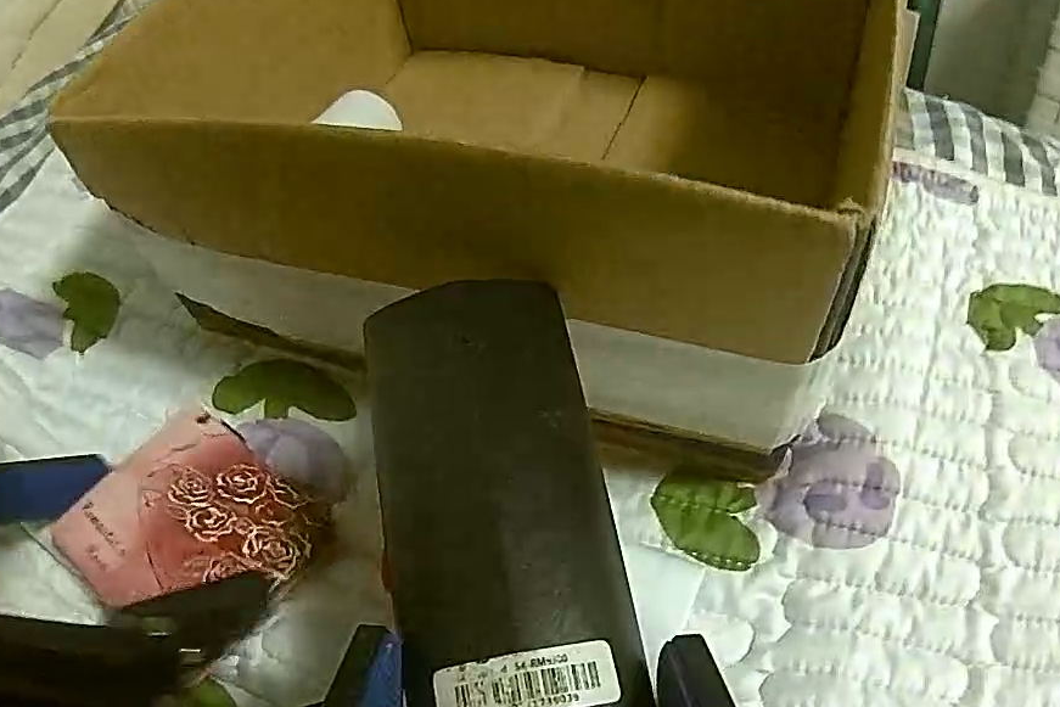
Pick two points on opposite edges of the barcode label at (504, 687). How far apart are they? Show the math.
Actual span: about 2.8 cm
Endpoints: (434, 700), (615, 669)
Apparent span = sqrt((615 - 434)^2 + (700 - 669)^2) = 184 px
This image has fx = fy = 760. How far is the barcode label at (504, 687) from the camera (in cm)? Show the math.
Depth = focal length * actual span / apparent span = 760 * 2.8 / 184 = 11.6 cm
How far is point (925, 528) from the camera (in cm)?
19.2
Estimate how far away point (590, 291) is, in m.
0.153
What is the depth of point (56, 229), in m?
0.282
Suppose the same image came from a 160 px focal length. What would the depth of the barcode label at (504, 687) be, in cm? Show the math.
Depth = focal length * actual span / apparent span = 160 * 2.8 / 184 = 2.4 cm
